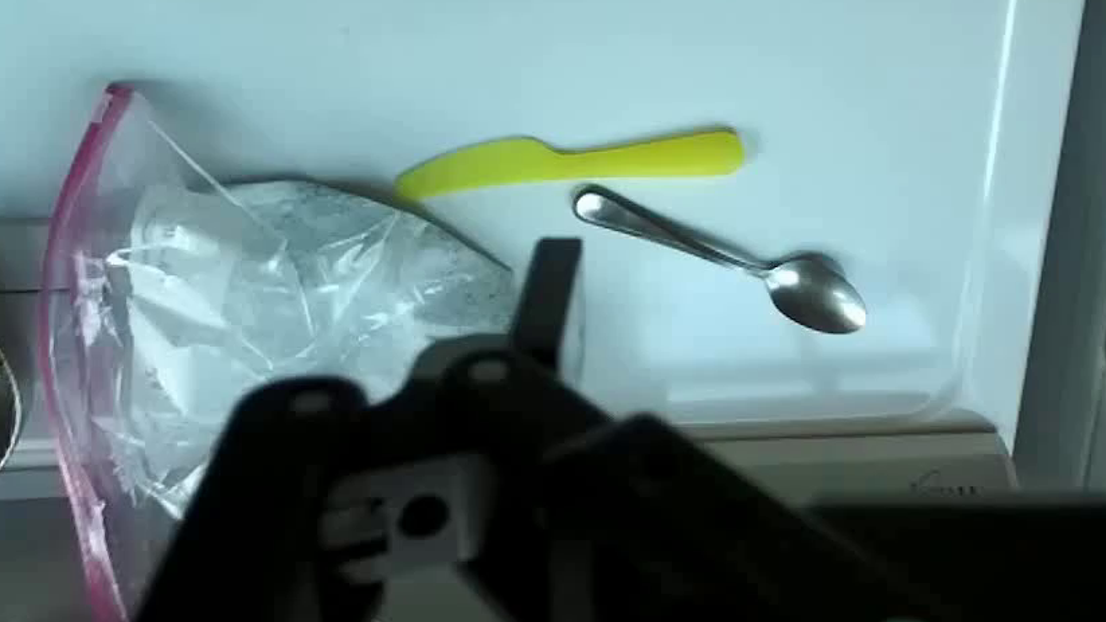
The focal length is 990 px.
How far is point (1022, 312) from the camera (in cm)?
54.4
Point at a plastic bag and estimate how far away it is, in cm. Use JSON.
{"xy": [223, 289], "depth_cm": 43.5}
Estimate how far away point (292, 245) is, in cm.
45.9
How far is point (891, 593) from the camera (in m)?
0.073
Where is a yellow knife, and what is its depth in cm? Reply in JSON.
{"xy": [695, 155], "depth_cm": 49.3}
